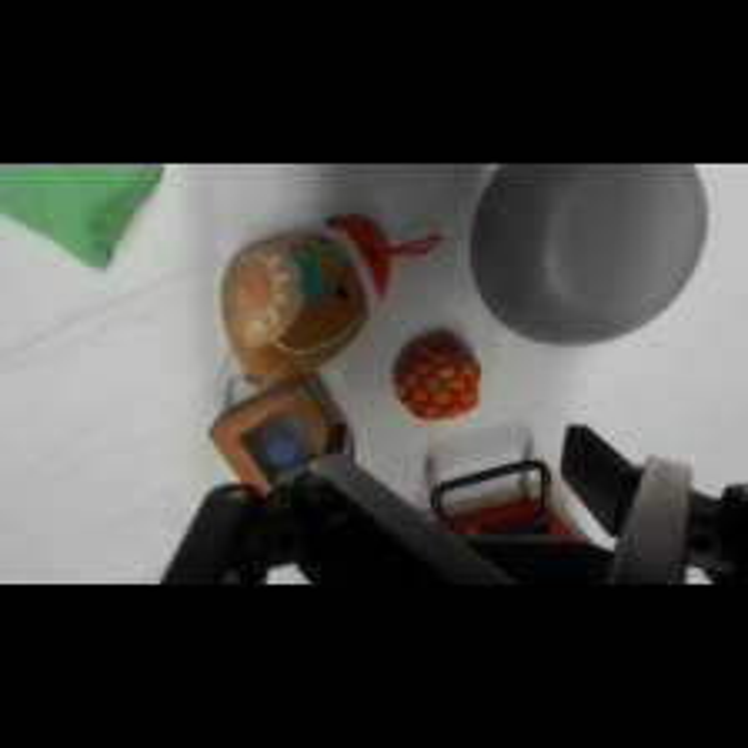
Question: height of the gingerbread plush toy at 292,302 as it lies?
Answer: 8.2 centimetres

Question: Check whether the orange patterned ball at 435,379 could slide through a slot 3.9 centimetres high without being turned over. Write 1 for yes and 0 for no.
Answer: 0

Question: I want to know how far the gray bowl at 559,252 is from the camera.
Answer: 27.9 centimetres

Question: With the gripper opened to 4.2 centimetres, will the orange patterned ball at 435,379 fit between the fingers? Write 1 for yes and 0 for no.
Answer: 0

